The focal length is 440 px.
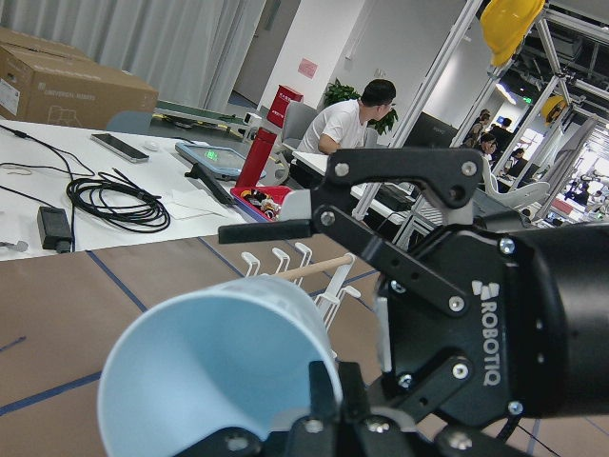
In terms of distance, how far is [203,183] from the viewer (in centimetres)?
137.0

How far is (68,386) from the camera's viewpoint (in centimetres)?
49.6

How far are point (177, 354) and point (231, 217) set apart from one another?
1084 mm

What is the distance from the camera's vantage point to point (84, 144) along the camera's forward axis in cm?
124.6

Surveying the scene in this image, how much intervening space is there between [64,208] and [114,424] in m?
0.850

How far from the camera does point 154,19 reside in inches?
147.09

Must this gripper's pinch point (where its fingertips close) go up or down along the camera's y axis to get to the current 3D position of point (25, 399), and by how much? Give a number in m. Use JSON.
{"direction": "down", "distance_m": 0.119}

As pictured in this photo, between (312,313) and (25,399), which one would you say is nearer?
(312,313)

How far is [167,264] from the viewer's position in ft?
2.576

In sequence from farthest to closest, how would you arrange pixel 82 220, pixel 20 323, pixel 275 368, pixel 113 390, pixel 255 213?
pixel 255 213 → pixel 82 220 → pixel 20 323 → pixel 275 368 → pixel 113 390

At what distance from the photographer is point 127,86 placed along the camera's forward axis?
297.4 cm

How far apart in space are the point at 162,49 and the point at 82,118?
1.444 m

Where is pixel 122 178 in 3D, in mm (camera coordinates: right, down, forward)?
(-479, -135, 1145)

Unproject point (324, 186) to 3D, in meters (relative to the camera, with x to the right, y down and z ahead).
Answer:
(0.007, -0.018, 0.176)

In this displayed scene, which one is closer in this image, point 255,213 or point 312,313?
point 312,313

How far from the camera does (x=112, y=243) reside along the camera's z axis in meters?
0.899

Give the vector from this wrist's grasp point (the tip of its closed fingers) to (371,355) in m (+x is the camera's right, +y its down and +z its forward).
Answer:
(0.108, 0.176, 0.662)

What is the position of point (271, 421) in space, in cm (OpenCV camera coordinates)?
(-1.5, 7.9, 18.3)

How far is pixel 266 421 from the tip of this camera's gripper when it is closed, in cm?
4.5

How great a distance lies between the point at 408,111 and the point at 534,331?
1247 mm

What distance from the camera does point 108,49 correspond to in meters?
3.575

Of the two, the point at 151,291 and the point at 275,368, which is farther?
the point at 151,291

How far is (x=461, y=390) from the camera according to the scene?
0.174 m

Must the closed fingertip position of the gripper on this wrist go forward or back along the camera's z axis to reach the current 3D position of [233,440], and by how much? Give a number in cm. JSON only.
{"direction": "back", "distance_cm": 5.6}

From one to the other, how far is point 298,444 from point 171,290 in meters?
0.660

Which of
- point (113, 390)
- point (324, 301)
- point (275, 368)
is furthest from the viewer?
point (324, 301)

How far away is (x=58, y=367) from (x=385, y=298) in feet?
1.572
